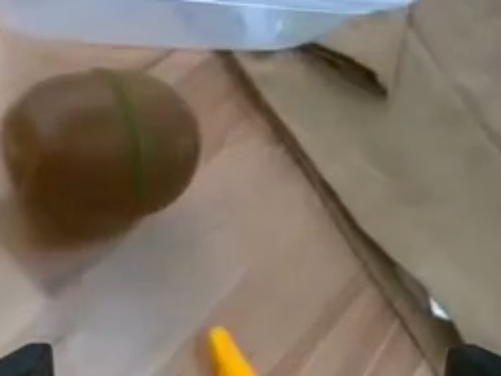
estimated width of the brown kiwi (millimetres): 63
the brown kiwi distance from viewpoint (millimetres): 186
